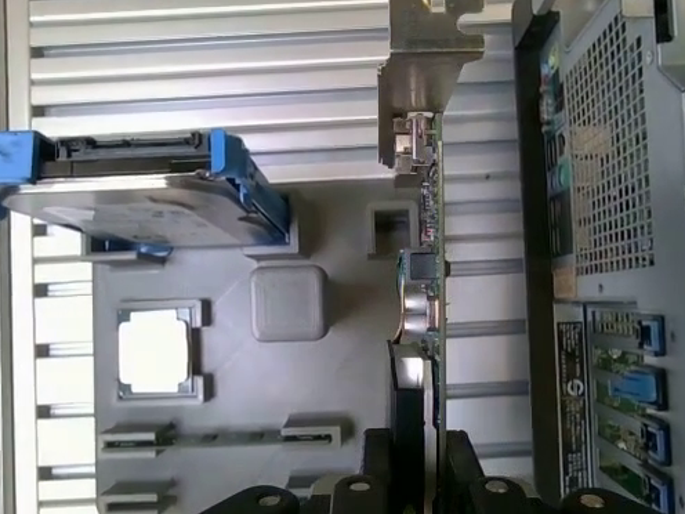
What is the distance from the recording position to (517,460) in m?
0.337

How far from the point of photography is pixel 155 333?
338 mm

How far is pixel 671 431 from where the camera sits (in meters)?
0.191

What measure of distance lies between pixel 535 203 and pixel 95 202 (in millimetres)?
241

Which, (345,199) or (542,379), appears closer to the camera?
(542,379)

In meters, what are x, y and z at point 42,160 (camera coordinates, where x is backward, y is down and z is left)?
(-0.211, -0.036, 0.112)

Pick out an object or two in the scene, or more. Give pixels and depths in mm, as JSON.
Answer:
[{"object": "gpu", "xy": [421, 289], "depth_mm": 156}]

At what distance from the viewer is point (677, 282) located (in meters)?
0.186

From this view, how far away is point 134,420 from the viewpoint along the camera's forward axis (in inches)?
13.65

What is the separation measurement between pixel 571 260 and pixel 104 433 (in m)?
0.291

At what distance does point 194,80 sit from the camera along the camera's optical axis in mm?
374

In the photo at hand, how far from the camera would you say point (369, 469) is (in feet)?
0.418

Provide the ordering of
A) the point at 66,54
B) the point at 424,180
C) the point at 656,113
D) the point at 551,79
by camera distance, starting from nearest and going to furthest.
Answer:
1. the point at 424,180
2. the point at 656,113
3. the point at 551,79
4. the point at 66,54

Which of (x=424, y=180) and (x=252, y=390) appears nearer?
(x=424, y=180)

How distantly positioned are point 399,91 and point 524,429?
0.261 m

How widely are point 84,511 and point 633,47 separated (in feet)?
1.323

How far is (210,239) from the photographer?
32.2 centimetres

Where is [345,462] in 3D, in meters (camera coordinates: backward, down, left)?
(-0.337, 0.129, -0.002)
